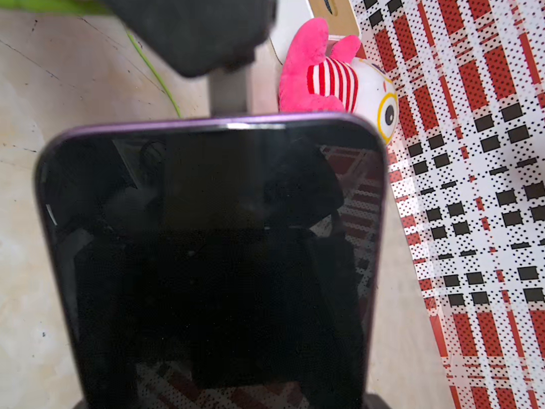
In this image, the depth of the surface at (12, 326) is roughly 0.178 meters.
The held phone at pixel (209, 277) appears at a camera distance of 0.076 meters.
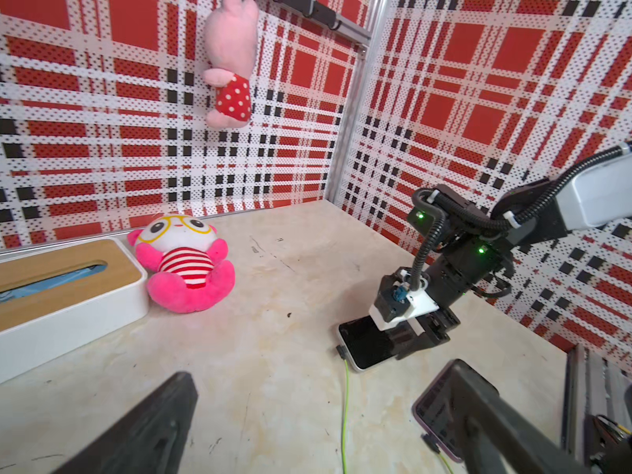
In this image, the depth of the surface at (552, 131) is roughly 0.529 meters.
The surface at (530, 179) appears at a camera distance of 0.569 meters.
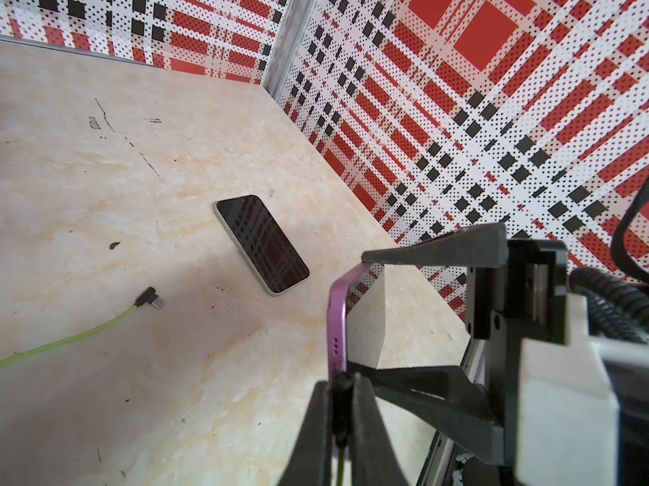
In this image, the depth of the spare plug at pixel (150, 297) is roughly 0.276 meters.
The surface at (456, 90) appears at a camera distance of 0.477 meters.
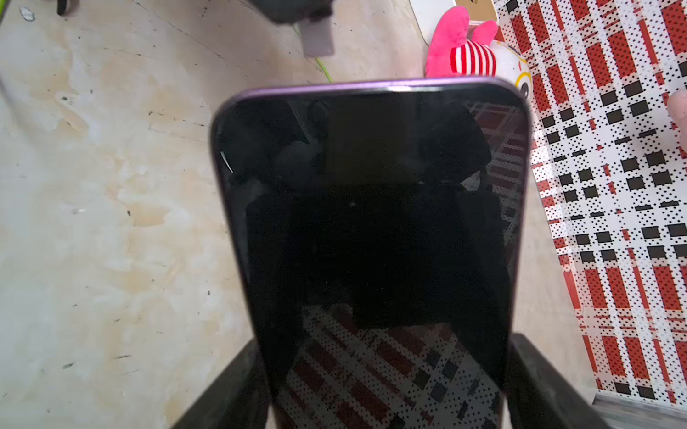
In this image, the depth of the purple-edged phone at pixel (368, 213) is roughly 0.080 meters.
The surface at (577, 98) appears at a camera distance of 0.490 meters.
